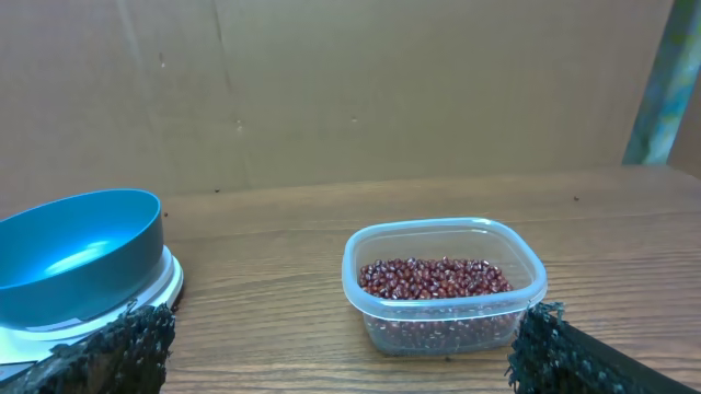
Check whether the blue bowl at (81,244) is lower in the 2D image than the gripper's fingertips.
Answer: No.
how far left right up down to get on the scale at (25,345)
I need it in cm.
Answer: Left by 28.0 centimeters and down by 17.5 centimeters.
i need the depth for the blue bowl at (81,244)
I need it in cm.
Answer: 39.4 centimeters.
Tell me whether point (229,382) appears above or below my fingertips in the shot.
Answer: Below.
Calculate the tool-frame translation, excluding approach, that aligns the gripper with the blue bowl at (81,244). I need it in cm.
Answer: Left by 29.9 centimeters and down by 14.3 centimeters.
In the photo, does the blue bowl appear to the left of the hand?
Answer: Yes.
